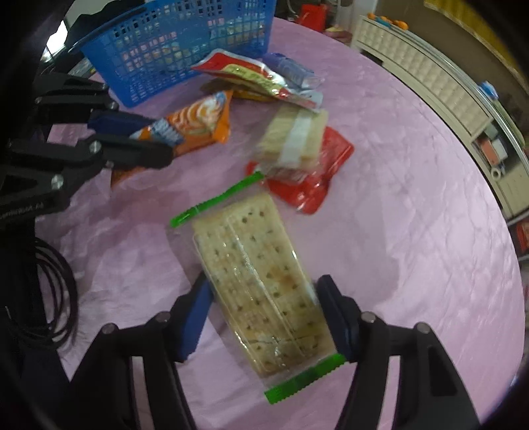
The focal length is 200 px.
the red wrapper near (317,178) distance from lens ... 13 cm
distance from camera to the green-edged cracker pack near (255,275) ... 10 cm
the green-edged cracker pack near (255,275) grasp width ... 5 cm
